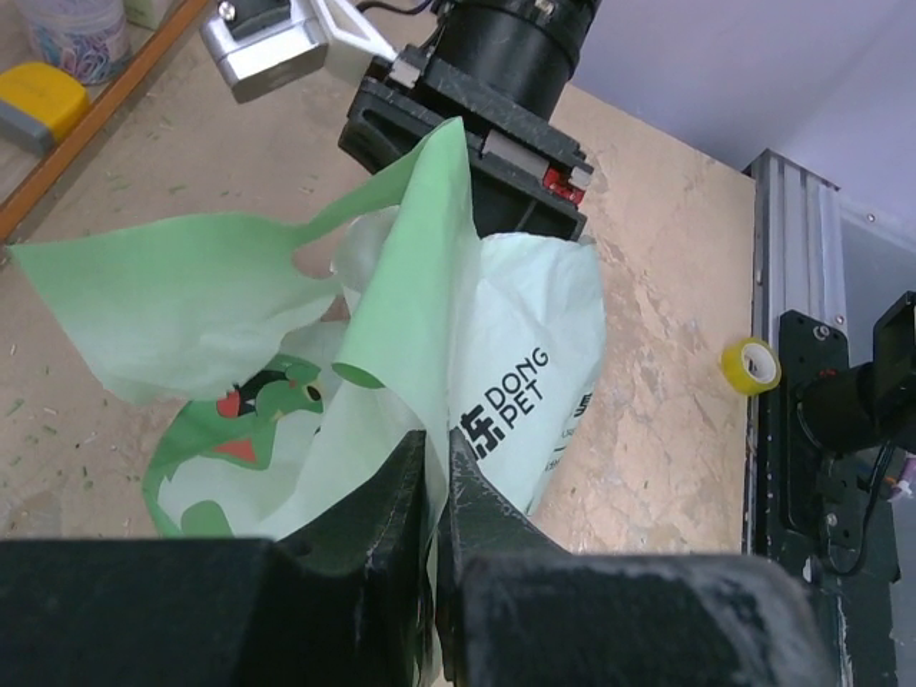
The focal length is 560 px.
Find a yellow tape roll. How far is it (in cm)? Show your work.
Position in the image: (752, 368)
Endpoints: (738, 341), (763, 391)
Size in the image = sqrt((763 - 738)^2 + (391 - 341)^2) = 56 px
Real size: about 4.6 cm
Distance = focal length * real size / size in the image = 560 * 4.6 / 56 = 46.0 cm
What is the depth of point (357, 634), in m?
0.052
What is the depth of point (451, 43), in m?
0.221
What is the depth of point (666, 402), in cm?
43.9
